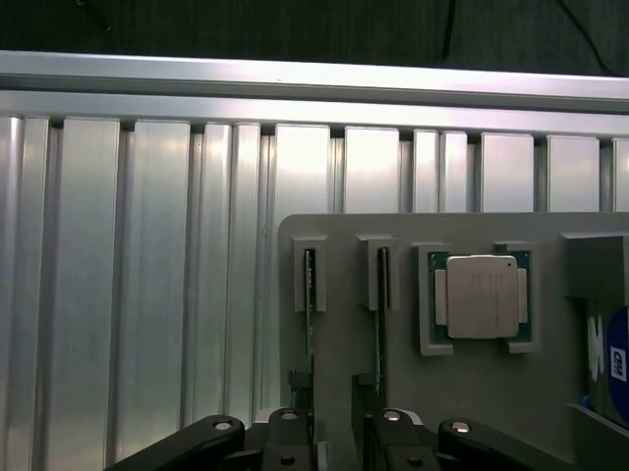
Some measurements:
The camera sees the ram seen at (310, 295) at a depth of 19 centimetres.
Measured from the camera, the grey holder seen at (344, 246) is 21 centimetres away.
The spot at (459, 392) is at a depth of 21 centimetres.
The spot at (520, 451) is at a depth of 9 centimetres.
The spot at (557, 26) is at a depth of 114 centimetres.
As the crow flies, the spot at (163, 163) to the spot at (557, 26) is 136 centimetres.
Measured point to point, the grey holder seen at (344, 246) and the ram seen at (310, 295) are 4 centimetres apart.
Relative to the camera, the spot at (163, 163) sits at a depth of 22 centimetres.
